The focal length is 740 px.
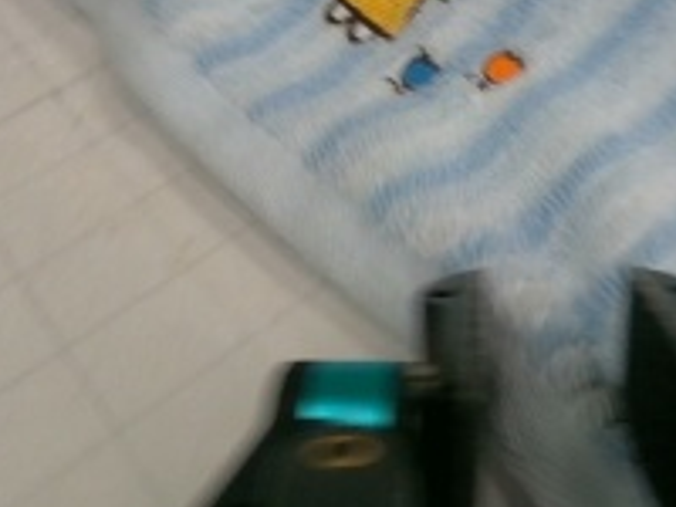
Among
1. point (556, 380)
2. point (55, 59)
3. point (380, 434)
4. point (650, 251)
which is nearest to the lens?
point (380, 434)

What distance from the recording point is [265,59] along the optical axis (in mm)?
158

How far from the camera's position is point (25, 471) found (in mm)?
119

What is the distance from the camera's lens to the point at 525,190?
128 mm

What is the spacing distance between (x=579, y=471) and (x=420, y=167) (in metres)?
0.07

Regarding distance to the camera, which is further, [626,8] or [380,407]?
[626,8]

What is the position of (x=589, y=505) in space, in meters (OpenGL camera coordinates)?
(0.030, -0.030, -0.083)

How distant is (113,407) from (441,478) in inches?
2.65

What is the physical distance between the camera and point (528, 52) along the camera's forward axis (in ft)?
0.48

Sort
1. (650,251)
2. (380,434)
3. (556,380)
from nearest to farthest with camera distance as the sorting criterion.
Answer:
1. (380,434)
2. (556,380)
3. (650,251)

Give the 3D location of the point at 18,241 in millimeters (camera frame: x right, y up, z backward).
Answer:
(-56, 2, -146)

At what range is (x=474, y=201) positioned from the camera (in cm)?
12.8

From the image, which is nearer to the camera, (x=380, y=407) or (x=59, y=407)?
(x=380, y=407)

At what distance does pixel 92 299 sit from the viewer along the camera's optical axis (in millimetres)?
135

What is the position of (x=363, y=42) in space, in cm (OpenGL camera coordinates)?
(0.6, 4.3, -15.6)

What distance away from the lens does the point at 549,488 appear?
86mm

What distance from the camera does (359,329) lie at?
11.8 centimetres

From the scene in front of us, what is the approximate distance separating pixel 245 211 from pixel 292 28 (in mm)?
46

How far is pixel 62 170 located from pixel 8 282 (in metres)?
0.03

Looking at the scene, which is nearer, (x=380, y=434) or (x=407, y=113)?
(x=380, y=434)

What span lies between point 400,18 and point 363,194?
0.05 m

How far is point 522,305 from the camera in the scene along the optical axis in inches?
3.87
